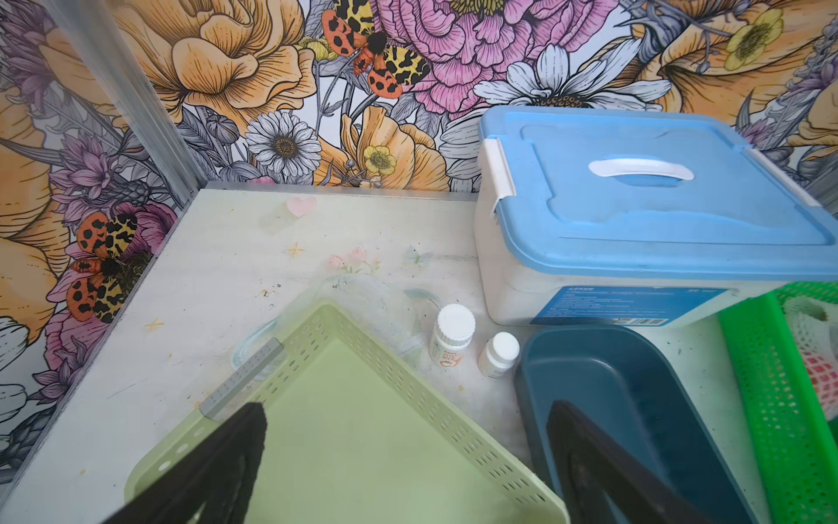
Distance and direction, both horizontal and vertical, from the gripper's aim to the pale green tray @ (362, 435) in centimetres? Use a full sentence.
To line the gripper up with the pale green tray @ (362, 435), it should move 5.1 centimetres to the left and 22.0 centimetres down.
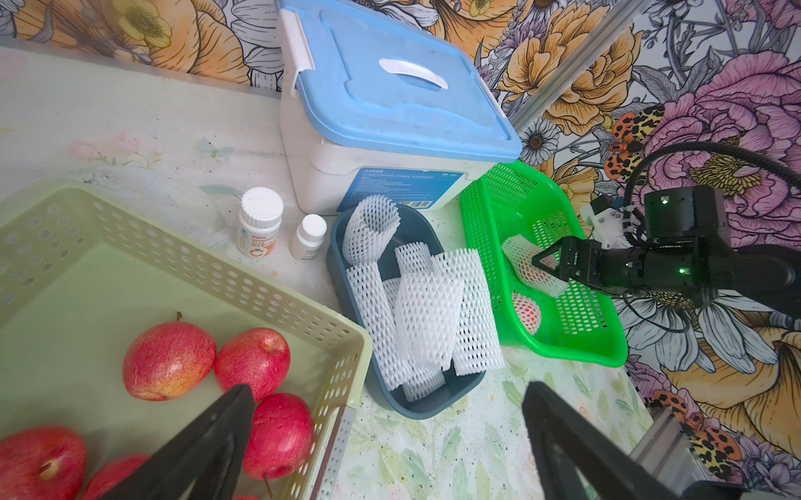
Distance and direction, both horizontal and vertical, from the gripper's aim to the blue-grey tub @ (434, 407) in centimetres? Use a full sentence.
To line the gripper up with the blue-grey tub @ (434, 407), it should move 4.4 centimetres to the right and 18.8 centimetres down.
